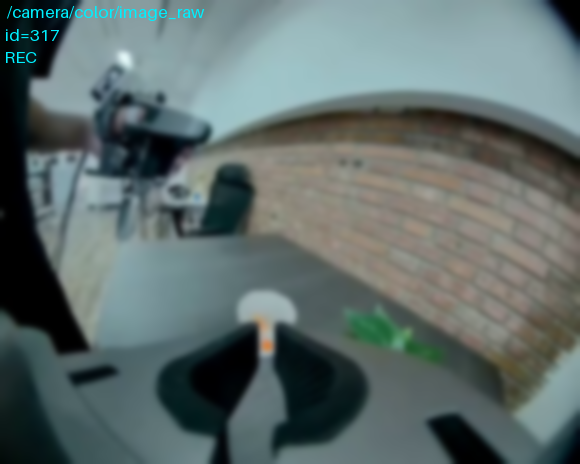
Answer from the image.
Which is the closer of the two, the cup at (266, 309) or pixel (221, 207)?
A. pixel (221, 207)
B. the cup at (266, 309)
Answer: B
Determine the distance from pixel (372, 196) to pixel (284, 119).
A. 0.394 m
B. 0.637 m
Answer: B
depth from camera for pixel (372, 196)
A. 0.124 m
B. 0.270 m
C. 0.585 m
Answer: C
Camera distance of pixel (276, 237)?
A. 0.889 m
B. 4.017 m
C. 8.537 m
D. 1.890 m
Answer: A
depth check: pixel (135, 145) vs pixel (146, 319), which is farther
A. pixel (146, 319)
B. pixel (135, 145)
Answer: A
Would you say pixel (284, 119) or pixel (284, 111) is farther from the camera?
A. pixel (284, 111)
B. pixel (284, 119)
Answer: B
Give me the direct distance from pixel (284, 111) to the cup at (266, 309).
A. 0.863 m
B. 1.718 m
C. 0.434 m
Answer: A
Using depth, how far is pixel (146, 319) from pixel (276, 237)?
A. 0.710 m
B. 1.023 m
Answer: A
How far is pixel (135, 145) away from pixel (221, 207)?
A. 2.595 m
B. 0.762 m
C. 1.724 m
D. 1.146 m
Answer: D
